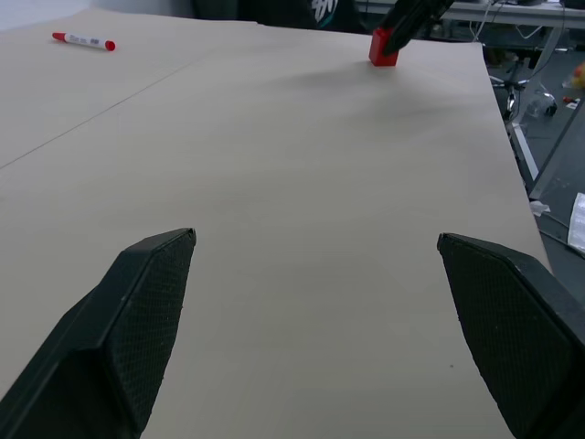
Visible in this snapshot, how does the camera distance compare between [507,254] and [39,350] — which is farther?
[507,254]

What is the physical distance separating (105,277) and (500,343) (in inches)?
3.12

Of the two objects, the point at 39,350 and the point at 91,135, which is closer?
the point at 39,350

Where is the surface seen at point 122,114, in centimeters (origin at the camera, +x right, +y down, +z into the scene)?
(-18.6, -11.7, 39.0)

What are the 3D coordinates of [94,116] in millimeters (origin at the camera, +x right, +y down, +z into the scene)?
(-216, -114, 388)

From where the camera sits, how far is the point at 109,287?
65 millimetres

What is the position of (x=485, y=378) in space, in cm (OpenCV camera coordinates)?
(4.2, 3.5, 7.8)

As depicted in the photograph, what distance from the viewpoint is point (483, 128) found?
1.209 ft

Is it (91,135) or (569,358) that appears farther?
(91,135)

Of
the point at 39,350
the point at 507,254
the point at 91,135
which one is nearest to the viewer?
the point at 39,350

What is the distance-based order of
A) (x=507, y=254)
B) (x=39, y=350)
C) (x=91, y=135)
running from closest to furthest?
(x=39, y=350), (x=507, y=254), (x=91, y=135)

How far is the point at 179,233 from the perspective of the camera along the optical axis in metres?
0.093

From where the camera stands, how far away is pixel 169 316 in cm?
8.0

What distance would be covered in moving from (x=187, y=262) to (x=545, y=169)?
58.48 inches

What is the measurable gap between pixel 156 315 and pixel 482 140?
36.2 centimetres

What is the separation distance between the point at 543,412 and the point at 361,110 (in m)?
0.377

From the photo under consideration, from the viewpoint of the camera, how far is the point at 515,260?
74 mm

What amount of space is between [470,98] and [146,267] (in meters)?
0.464

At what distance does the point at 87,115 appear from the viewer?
39.0cm

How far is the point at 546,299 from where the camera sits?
0.063 metres

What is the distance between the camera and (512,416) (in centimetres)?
6.9

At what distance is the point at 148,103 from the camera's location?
417 mm
